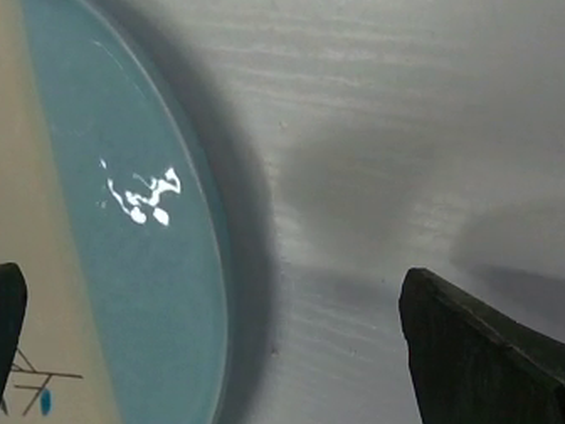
[request] The surface at (126,22) is it farther from camera than the surface at (540,258)? (yes/no)
[reply] Yes.
[request] the surface at (212,63) vs the surface at (476,202), which is further away
[reply] The surface at (212,63).
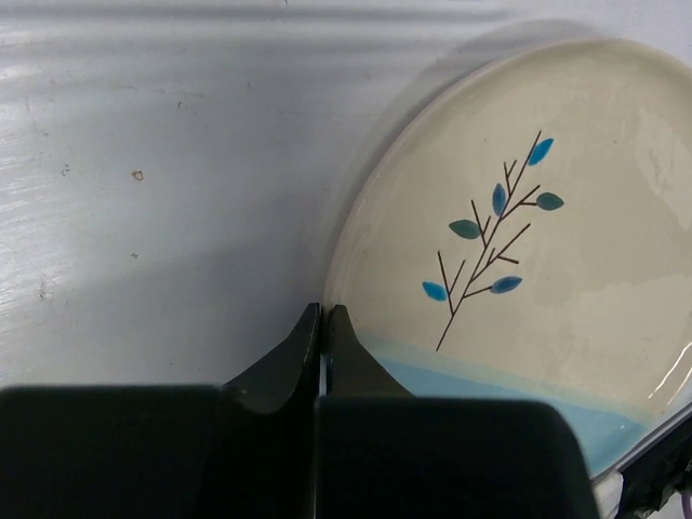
[request] The surface at (228,194) is it farther from camera than the surface at (408,290)? (yes/no)
[reply] No.
[request] the surface at (374,273) vs the surface at (72,320), which is further away
[reply] The surface at (374,273).
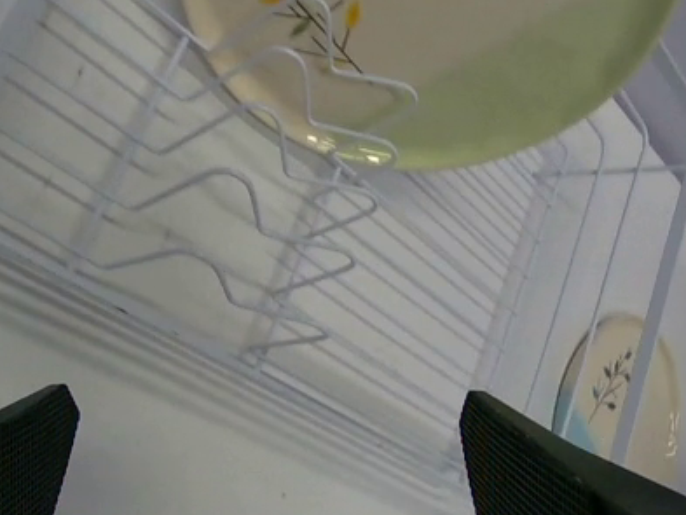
[request] The surface at (238,248) is it farther from camera than the surface at (54,254)? (yes/no)
[reply] Yes.
[request] the surface at (631,271) vs the surface at (135,213), which is further away
[reply] The surface at (631,271).
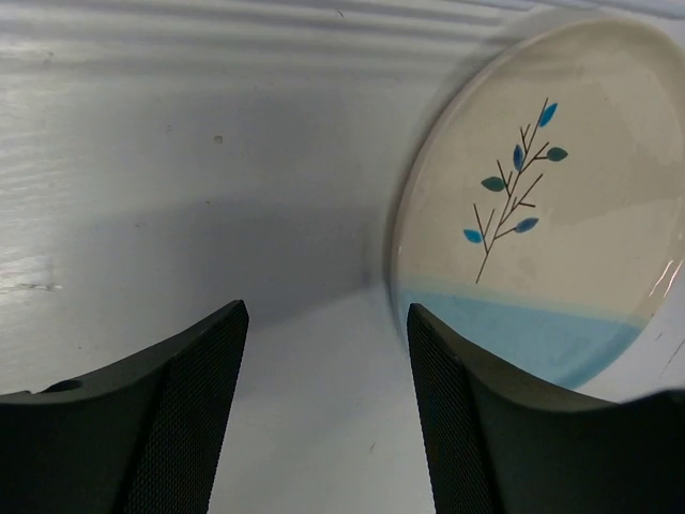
[request] The surface at (332,497) is it farther from camera than the surface at (504,462)? (yes/no)
[reply] Yes.
[request] the surface at (538,314) vs the surface at (113,213), which is further away
[reply] The surface at (538,314).
